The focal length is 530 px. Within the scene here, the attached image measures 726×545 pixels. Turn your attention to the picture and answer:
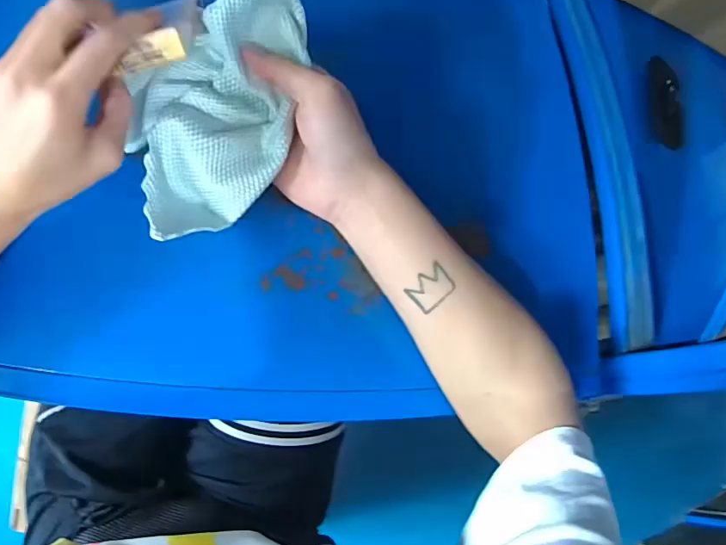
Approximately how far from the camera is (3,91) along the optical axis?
195 mm

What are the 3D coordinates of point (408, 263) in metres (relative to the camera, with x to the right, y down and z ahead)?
(0.029, -0.005, 0.334)

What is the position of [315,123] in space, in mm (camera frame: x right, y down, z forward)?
(-26, -86, 300)

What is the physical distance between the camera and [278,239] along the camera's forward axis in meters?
0.345

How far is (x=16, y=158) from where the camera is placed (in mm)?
207

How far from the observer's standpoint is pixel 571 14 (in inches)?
20.15

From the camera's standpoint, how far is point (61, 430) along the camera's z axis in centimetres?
43.6

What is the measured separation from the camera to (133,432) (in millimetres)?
470

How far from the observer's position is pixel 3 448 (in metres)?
0.940

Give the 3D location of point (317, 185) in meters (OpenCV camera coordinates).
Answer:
(-0.028, -0.054, 0.327)

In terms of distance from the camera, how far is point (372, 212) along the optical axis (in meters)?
0.328

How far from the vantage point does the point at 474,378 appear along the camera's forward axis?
34.0cm
